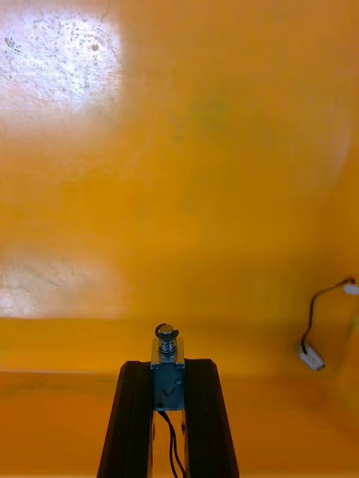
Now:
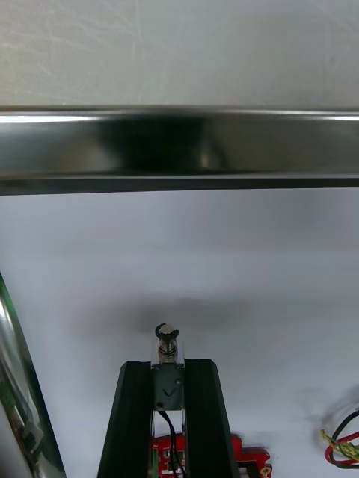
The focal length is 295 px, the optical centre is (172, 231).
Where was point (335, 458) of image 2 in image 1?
out of view
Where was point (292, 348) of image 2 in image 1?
out of view
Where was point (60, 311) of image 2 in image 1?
out of view
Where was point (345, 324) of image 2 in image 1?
out of view
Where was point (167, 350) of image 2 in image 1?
moved
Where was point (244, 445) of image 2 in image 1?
out of view
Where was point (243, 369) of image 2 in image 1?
out of view
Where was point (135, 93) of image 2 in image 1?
out of view
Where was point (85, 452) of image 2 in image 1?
out of view
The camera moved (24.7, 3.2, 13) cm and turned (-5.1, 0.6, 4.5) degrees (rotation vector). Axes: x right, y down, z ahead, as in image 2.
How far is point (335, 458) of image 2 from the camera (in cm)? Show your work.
Same point in image 1: out of view, so can't triangulate
Depth by eye ≈ 16.4 cm
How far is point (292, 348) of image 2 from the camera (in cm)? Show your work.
Same point in image 1: out of view, so can't triangulate
Depth by eye ≈ 12.1 cm
